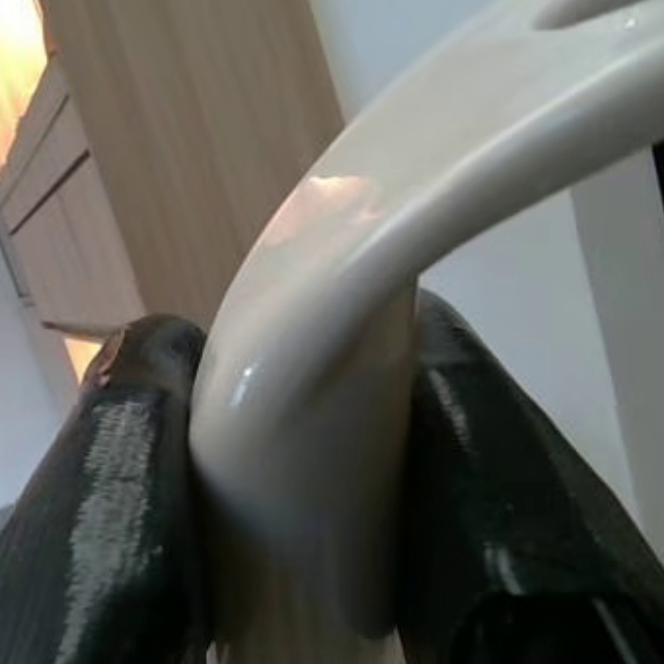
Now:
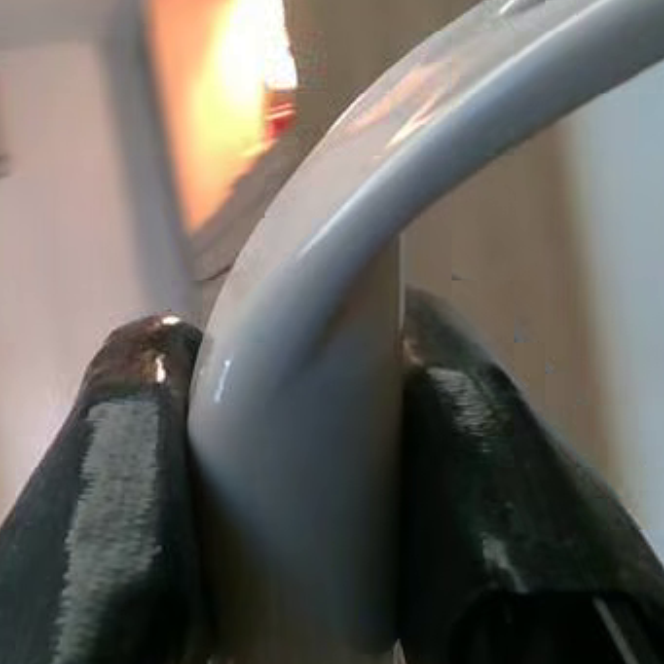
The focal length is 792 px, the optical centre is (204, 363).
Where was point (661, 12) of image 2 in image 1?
moved
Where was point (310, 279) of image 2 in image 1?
moved
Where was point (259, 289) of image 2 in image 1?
moved
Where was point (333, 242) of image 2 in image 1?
moved
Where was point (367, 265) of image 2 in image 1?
on the gripper
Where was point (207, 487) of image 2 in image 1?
on the gripper
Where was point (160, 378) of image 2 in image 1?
on the gripper
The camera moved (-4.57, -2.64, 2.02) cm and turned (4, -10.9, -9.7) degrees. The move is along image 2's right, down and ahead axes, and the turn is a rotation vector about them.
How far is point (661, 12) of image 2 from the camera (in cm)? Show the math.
Same point in image 1: it moved, so can't triangulate
Estimated depth: about 7.7 cm
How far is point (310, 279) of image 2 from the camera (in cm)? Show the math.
Same point in image 1: it moved, so can't triangulate
Estimated depth: about 6.1 cm
